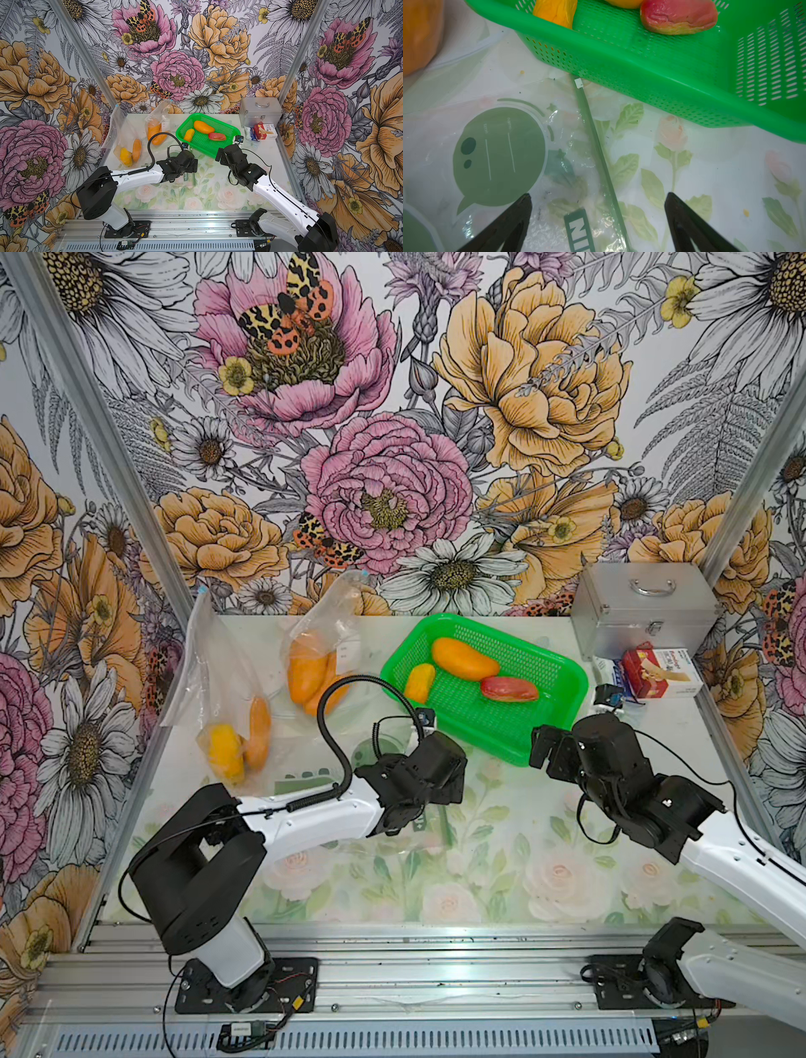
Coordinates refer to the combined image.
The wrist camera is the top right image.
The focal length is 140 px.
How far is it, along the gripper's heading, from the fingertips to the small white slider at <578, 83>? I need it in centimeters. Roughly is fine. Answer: 15
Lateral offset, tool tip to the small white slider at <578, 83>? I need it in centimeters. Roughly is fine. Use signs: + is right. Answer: -3
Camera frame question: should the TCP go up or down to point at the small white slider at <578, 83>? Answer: up
